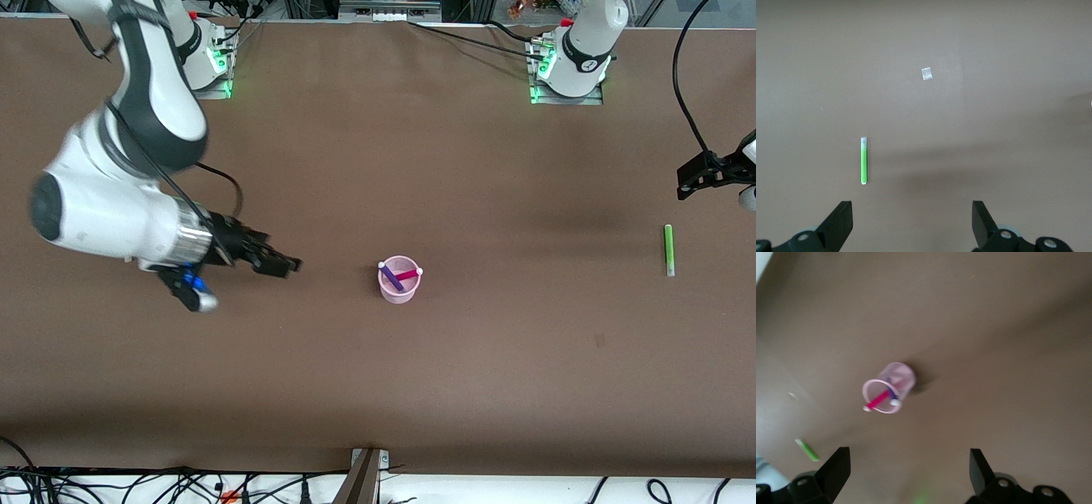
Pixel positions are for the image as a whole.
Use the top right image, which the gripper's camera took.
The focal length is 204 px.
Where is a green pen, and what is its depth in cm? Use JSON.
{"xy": [863, 160], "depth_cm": 56.4}
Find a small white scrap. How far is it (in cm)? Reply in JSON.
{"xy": [926, 73], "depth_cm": 53.7}
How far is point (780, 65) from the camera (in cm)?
55.4
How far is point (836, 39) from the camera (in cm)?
53.9
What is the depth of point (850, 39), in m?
0.537
